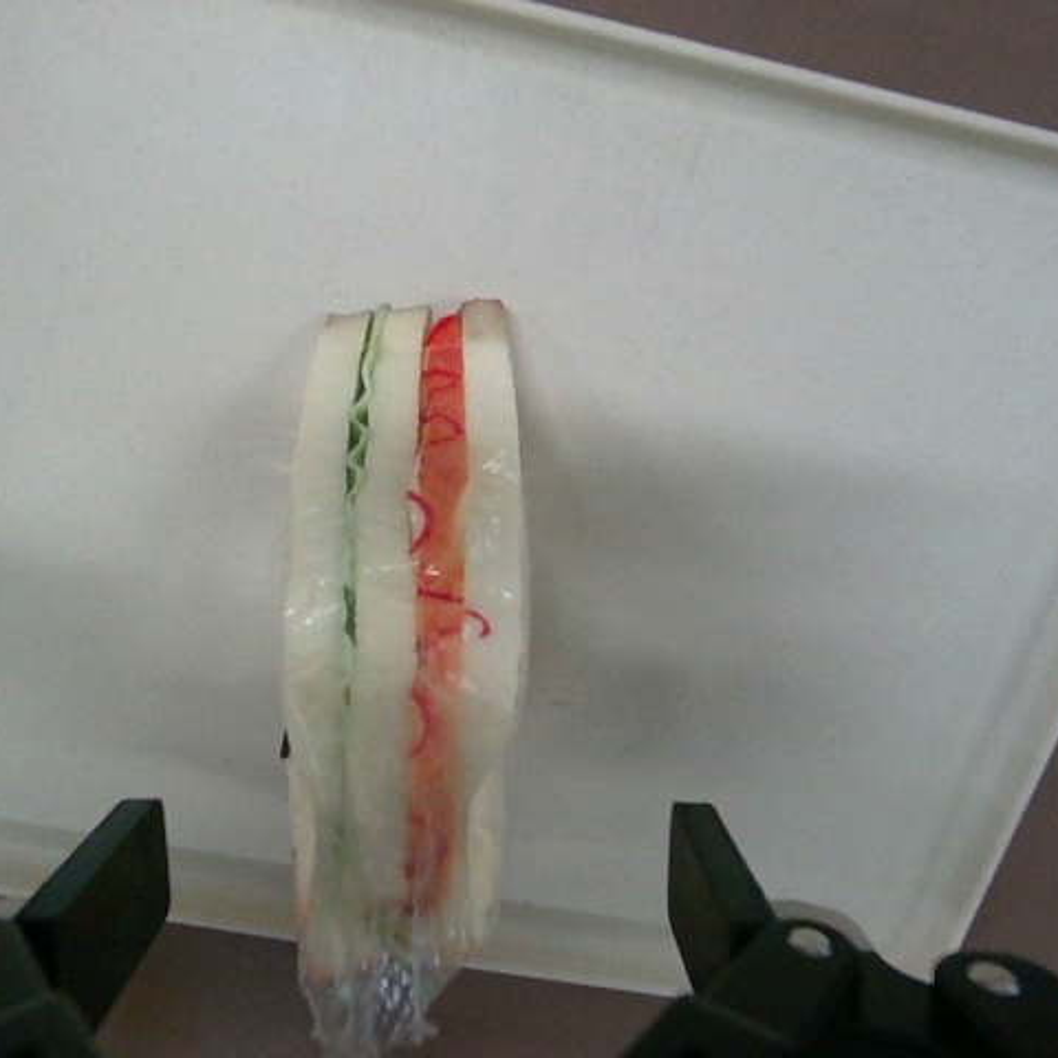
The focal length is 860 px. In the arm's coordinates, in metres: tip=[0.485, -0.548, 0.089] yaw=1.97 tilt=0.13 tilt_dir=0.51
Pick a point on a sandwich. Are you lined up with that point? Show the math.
Sandwich: pixel (404, 761)
Where the gripper would land: (425, 814)
Gap right in the image ≈ -0.004 m
Gap up in the image ≈ 0.011 m
Image right, in the arm's axes = (cos(yaw), sin(yaw)) = (cos(1.97), sin(1.97)) = (-0.389, 0.921)
Image up, in the arm's axes = (-sin(yaw), cos(yaw)) = (-0.921, -0.389)
Move = gap right × image right + gap up × image up = -0.004 × (-0.389, 0.921) + 0.011 × (-0.921, -0.389) = (-0.009, -0.008) m
New position = tip + move = (0.485, -0.548) + (-0.009, -0.008) = (0.476, -0.556) m
Distance to move = √((-0.009)² + (-0.008)²) = 0.012 m
Lined up (within 0.02 m)? 0.012 < 0.02, so yes
